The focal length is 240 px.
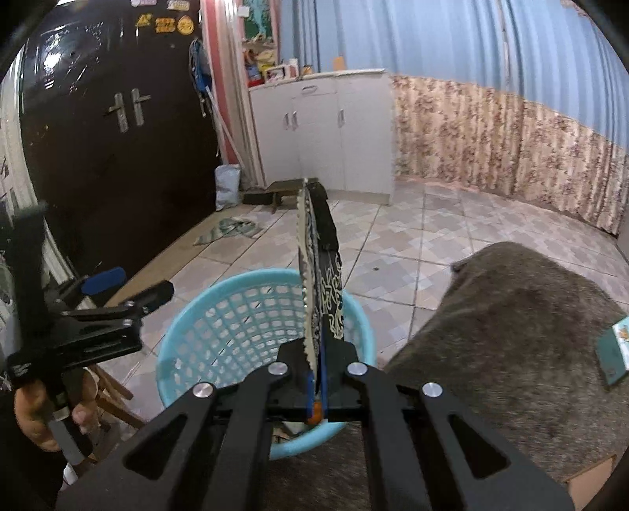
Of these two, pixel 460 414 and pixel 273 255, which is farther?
pixel 273 255

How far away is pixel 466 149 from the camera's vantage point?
5.236 feet

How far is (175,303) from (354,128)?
143.6cm

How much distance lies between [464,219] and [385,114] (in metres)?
0.85

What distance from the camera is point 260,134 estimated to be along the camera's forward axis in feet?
5.30

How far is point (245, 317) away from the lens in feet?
1.19

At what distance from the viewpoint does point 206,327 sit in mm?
317

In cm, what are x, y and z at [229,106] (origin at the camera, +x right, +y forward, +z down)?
(-63.9, 147.0, -113.9)

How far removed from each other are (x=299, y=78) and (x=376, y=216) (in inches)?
41.37

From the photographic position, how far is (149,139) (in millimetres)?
1139

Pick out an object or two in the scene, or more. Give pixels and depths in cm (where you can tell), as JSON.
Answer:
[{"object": "flat black patterned wrapper", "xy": [320, 274]}, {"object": "teal packet", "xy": [613, 350]}, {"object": "grey rug", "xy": [511, 334], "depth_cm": 19.3}, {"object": "basket", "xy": [220, 315], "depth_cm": 33.5}]

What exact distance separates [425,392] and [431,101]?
84.59 inches

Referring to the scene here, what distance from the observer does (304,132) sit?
1496 millimetres

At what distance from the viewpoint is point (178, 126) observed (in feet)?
4.28

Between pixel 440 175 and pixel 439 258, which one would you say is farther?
pixel 440 175

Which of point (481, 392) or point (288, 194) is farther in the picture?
point (288, 194)

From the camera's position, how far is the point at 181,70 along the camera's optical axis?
110.9 cm

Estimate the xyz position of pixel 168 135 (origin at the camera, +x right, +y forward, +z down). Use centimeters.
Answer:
(-98.6, 125.8, -83.5)
